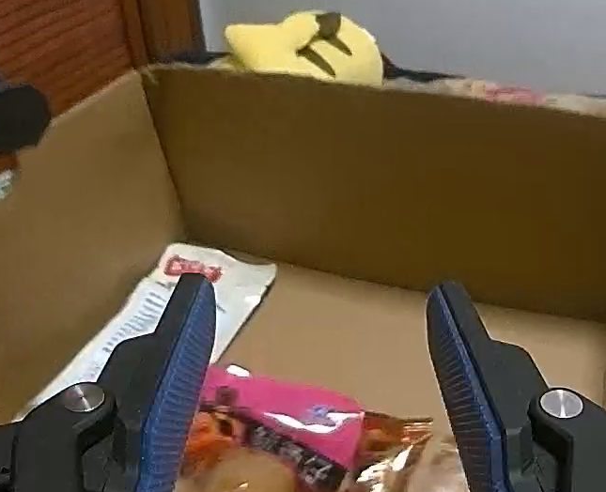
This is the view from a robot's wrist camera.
Question: What is the distance between the camera and the point at (248,20) (metres)? Roughly is fine.
Answer: It's about 2.13 meters away.

Question: In terms of depth, which comes first from the camera: the point at (282,131) or the point at (174,437)?
Answer: The closer one is the point at (174,437).

Question: For the log: distance between the point at (176,360) and the point at (334,104) (metres)? Roughly is fine.
Answer: Roughly 0.21 meters in a straight line.

Question: distance the point at (174,437) and the point at (20,207)
Report lengths in metres. Roughly is fine.
Answer: 0.22 meters

Question: Say the depth of the point at (334,104). Report lengths in metres. Roughly is fine.
Answer: Roughly 0.28 meters.

Question: Find the distance between the point at (20,207) and the camera. Report lengths in metres. Roughly is fine.
Answer: About 0.26 meters from the camera.

